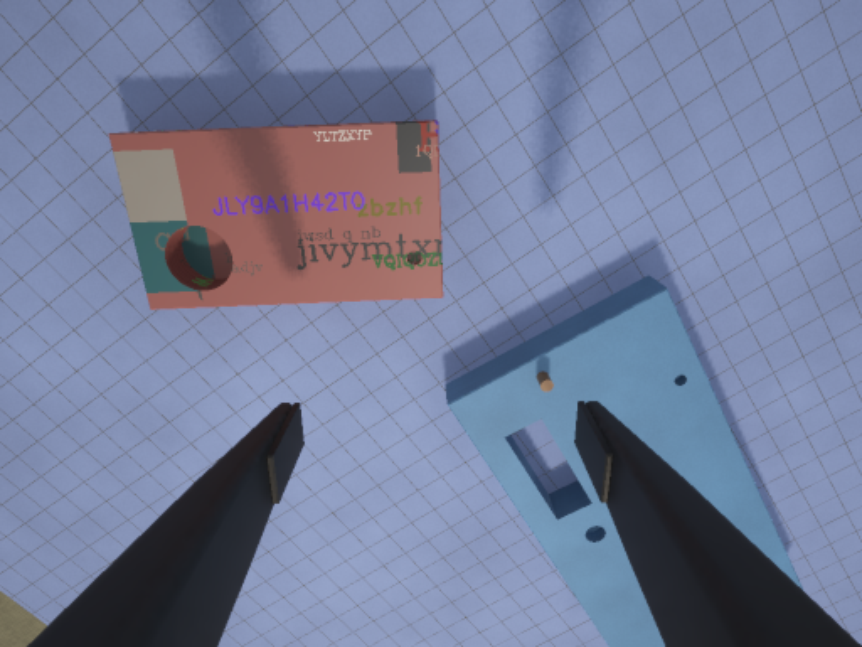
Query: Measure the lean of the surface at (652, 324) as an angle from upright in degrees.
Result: about 90°
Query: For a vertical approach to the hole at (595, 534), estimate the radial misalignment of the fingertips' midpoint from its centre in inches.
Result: about 4.1 inches
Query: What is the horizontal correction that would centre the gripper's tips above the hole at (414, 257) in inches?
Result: about 1.5 inches
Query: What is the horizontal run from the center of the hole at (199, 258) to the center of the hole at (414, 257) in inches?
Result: about 2.8 inches
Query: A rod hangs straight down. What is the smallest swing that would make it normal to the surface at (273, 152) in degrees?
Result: about 0°
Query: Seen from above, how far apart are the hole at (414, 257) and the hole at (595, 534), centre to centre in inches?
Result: about 5.4 inches
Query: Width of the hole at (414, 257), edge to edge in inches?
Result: about 0.2 inches
